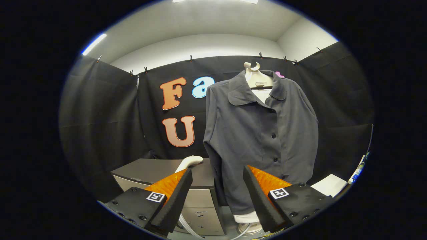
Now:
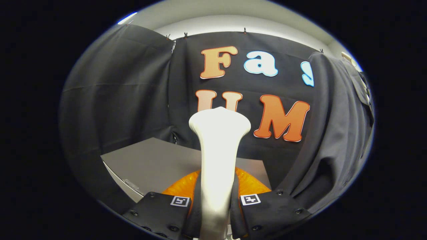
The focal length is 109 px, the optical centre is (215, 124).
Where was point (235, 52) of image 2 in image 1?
[184, 82]
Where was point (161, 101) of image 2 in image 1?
[138, 132]
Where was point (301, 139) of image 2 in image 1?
hidden
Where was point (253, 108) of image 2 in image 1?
[203, 125]
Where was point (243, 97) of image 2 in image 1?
[195, 118]
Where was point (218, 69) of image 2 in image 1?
[174, 100]
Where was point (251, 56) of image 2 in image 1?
[196, 83]
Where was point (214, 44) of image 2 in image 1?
[168, 76]
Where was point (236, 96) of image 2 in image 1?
[190, 118]
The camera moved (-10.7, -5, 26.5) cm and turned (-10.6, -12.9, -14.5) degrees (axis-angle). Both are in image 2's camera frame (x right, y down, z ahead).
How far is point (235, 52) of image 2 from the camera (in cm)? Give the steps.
Match in image 1: (184, 82)
Lens distortion: too large to triangulate
Depth ~ 67.6 cm
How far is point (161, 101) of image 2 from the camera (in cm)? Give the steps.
Match in image 1: (138, 132)
Lens distortion: too large to triangulate
Depth ~ 79.9 cm
